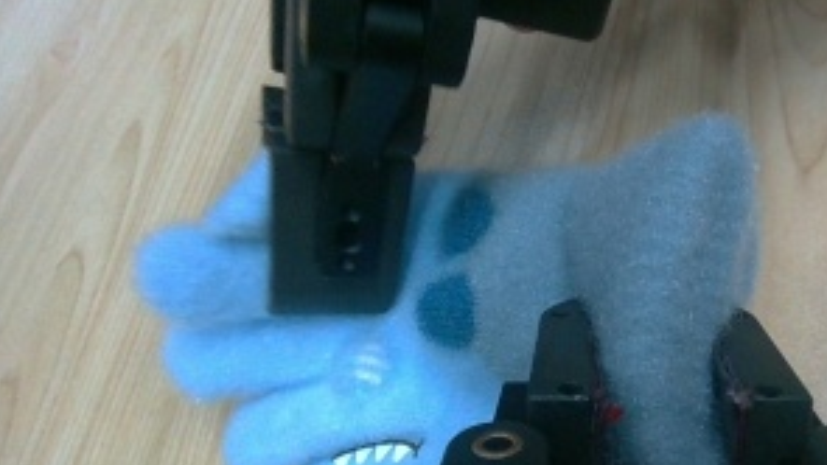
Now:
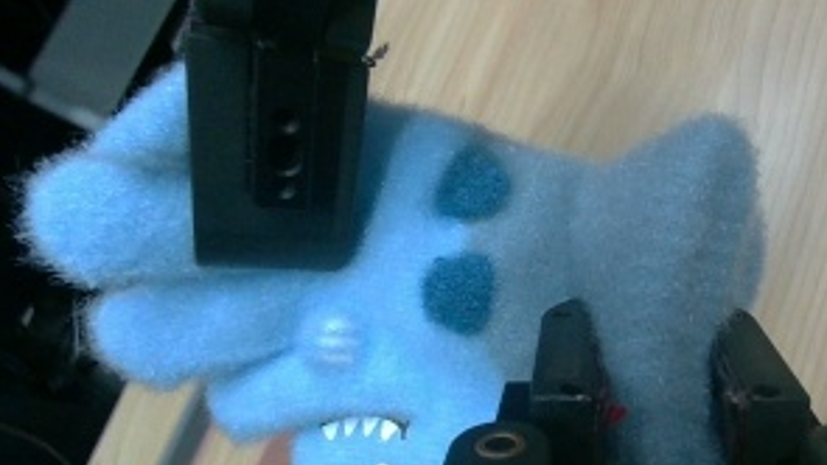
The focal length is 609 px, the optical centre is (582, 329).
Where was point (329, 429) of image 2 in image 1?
moved
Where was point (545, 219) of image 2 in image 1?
moved
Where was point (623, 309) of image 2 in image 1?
moved
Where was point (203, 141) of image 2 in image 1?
moved
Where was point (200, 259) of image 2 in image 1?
moved
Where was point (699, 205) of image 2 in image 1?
moved
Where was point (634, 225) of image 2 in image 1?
moved
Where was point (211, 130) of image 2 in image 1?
moved
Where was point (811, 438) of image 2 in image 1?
on the gripper
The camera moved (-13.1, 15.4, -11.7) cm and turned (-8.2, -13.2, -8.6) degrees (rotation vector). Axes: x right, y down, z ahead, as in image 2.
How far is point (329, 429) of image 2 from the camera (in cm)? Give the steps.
Same point in image 1: it moved, so can't triangulate
Depth by eye ≈ 11.7 cm
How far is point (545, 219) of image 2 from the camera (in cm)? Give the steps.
Same point in image 1: it moved, so can't triangulate
Depth by eye ≈ 10.4 cm
